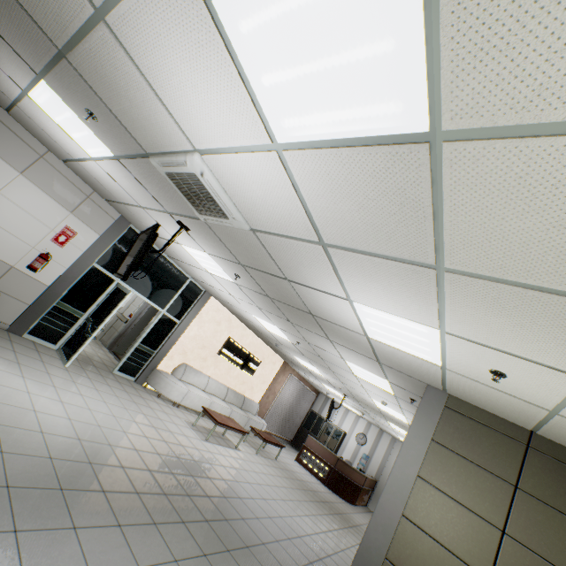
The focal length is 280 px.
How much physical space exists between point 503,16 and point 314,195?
1333 millimetres

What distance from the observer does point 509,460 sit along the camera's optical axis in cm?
346

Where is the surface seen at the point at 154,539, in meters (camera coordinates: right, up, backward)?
(-1.40, -2.80, -3.09)

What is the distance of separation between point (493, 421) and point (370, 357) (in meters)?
1.80

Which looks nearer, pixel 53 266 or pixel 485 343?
pixel 485 343

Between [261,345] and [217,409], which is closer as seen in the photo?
[217,409]

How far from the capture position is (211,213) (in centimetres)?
338

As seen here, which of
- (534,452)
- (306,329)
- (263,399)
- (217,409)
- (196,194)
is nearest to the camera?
(196,194)

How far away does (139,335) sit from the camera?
440 inches

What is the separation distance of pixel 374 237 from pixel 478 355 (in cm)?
169

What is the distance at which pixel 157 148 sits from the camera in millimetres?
2910

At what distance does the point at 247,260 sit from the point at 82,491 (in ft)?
10.8

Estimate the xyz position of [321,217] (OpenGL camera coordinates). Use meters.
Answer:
(0.31, 0.53, -2.30)

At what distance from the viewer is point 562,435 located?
3111 millimetres

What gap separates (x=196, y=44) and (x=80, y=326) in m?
7.15

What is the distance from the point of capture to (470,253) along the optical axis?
1735 mm

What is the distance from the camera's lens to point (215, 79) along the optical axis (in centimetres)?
174

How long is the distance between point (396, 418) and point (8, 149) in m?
11.4

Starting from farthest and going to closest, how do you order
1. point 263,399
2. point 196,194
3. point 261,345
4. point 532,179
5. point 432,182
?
point 263,399
point 261,345
point 196,194
point 432,182
point 532,179

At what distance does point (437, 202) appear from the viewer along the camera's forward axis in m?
1.59

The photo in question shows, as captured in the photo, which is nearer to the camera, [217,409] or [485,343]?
[485,343]

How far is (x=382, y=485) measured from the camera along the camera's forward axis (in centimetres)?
1330

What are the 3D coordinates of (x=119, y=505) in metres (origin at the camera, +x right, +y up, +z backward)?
(-1.86, -2.54, -3.23)
